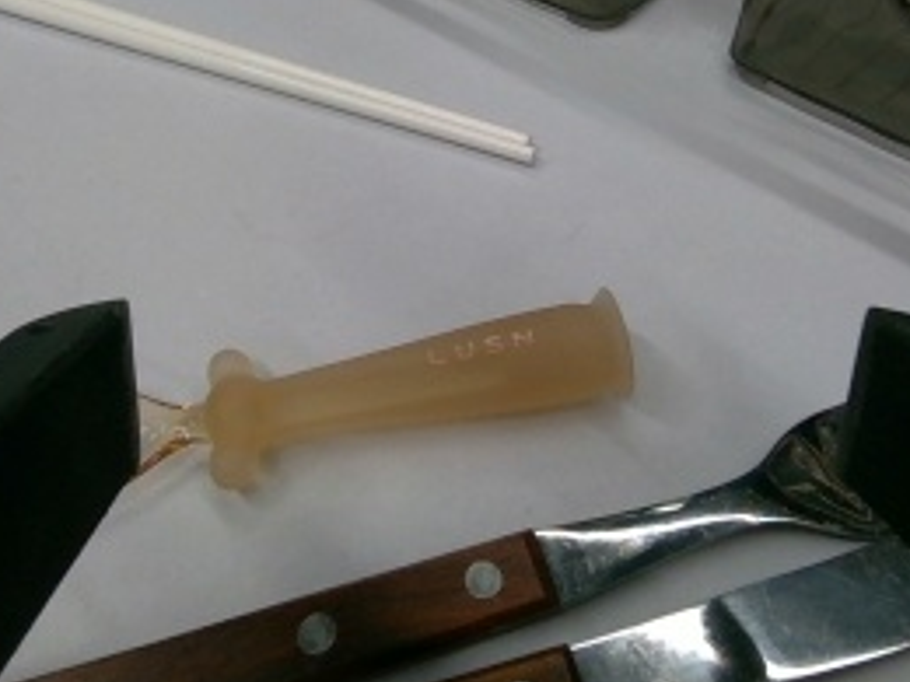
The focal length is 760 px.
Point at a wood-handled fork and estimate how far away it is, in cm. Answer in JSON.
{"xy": [649, 529], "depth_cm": 12.7}
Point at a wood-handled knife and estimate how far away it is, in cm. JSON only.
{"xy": [792, 627], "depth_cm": 11.3}
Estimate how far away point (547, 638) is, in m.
0.119
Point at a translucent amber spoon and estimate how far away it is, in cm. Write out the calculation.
Position in the image: (421, 379)
Endpoints: (169, 432), (632, 356)
Size in the image = √((632 − 169)² + (432 − 356)²) = 469 px
Real size ≈ 8.8 cm
Depth = focal length × real size ÷ size in the image = 760 × 8.8 ÷ 469 = 14.3 cm
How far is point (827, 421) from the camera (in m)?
0.135
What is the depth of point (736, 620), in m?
0.115
